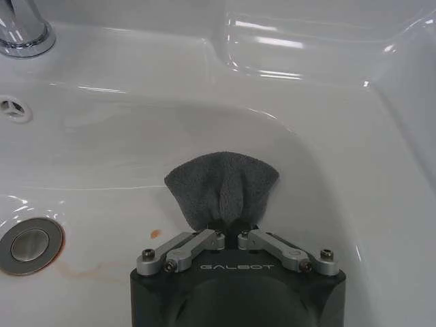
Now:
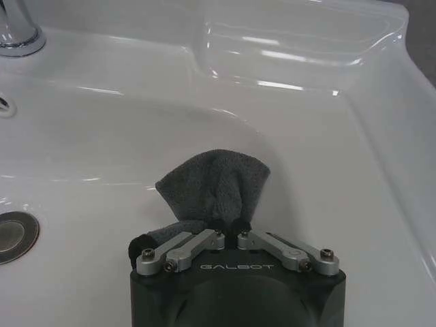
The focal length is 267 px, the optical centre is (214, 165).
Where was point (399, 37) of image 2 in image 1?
[430, 21]
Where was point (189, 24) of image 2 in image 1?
[208, 15]
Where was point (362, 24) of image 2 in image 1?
[392, 9]
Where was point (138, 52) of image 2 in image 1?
[154, 46]
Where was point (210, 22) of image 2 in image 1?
[230, 13]
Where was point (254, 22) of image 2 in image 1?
[278, 11]
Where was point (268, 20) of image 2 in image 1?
[293, 7]
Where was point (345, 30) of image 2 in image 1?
[373, 16]
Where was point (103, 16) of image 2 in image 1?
[115, 8]
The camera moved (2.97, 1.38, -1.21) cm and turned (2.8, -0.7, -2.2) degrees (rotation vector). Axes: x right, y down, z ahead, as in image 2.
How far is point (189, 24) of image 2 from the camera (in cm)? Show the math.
In image 1: (208, 15)
Lens distortion: small
Corrected for the turn = (208, 15) rotated by (-2.8, 0.7, 2.2) degrees = (217, 32)
Disparity in x = 217 - 189 = 28 px
Pixels from centre = 217 - 214 = 3 px
Depth = (focal length * move right - pixels from centre * move ahead) / disparity = (267 * 2.97 - 3 * (-1.21)) / 28 = (792.99 - (-3.63)) / 28 = 796.62 / 28 = 28.5 cm
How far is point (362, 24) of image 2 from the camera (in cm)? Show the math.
In image 1: (392, 9)
Lens distortion: small
Corrected for the turn = (392, 9) rotated by (-2.8, 0.7, 2.2) degrees = (398, 32)
Disparity in x = 398 - 362 = 36 px
Pixels from centre = 398 - 214 = 184 px
Depth = (focal length * move right - pixels from centre * move ahead) / disparity = (267 * 2.97 - 184 * (-1.21)) / 36 = (792.99 - (-222.64)) / 36 = 1015.63 / 36 = 28.2 cm
